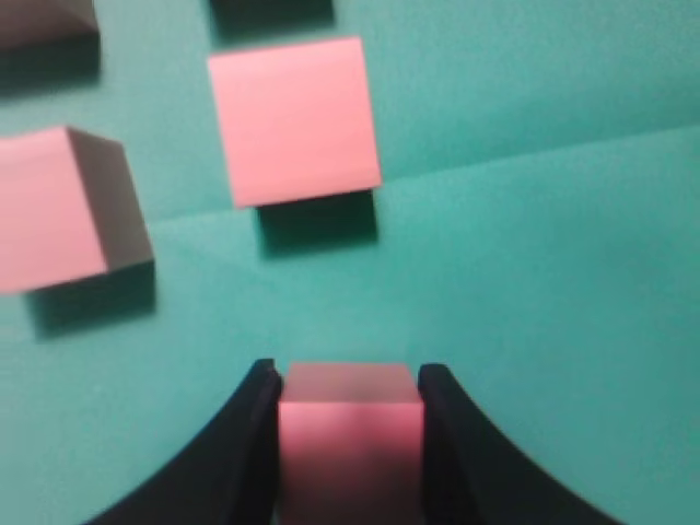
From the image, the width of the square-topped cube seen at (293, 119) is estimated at 2.9 centimeters.
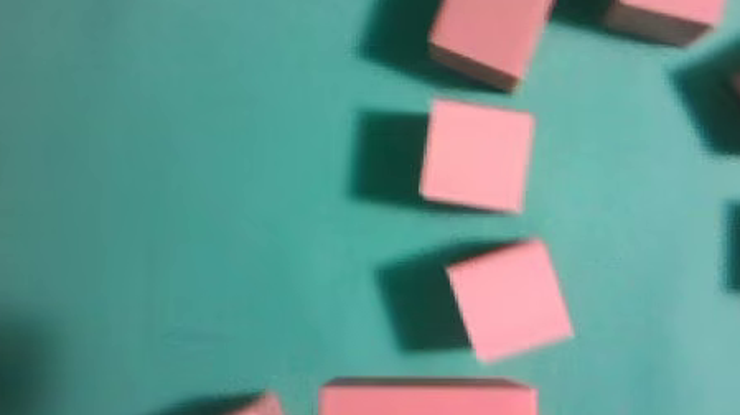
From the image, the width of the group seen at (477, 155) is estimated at 3.1 centimeters.
